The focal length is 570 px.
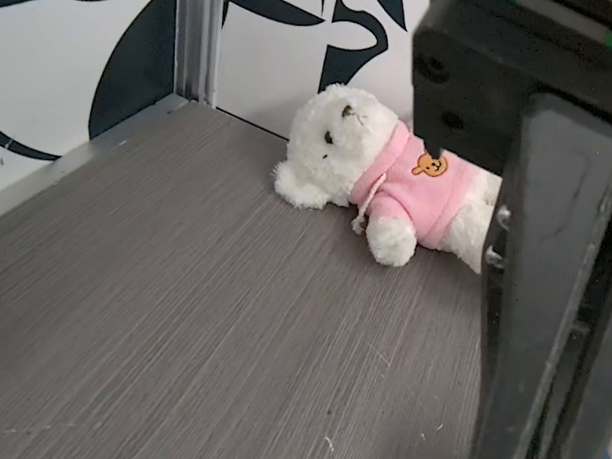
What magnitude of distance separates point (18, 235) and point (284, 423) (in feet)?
0.865

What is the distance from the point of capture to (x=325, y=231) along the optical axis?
62.8cm

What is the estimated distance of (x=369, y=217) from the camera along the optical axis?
62.0cm

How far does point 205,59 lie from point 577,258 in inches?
29.27

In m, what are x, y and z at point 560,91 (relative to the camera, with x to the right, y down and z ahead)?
(0.044, -0.024, 0.094)

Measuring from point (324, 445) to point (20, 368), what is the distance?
205 millimetres

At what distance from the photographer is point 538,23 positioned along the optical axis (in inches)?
3.90

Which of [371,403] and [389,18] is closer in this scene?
[371,403]

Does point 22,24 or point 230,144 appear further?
point 230,144

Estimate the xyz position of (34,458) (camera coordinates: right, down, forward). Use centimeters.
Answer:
(-15.4, 13.2, 42.0)

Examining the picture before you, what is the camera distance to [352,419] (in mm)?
458

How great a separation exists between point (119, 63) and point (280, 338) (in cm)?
35.5

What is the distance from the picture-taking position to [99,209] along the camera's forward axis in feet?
1.977

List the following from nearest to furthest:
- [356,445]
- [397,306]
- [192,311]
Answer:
[356,445]
[192,311]
[397,306]

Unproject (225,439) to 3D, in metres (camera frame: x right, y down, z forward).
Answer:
(-0.051, 0.139, 0.439)

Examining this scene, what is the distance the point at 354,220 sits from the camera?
0.653m

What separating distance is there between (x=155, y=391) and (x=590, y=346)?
16.26 inches

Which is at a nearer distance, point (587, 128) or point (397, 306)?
point (587, 128)

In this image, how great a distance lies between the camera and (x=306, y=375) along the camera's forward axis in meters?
0.486

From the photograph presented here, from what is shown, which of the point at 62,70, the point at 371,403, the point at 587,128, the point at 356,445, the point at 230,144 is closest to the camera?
the point at 587,128

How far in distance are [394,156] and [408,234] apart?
0.273 feet

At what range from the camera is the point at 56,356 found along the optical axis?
47.9 cm

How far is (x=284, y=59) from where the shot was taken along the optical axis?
763mm
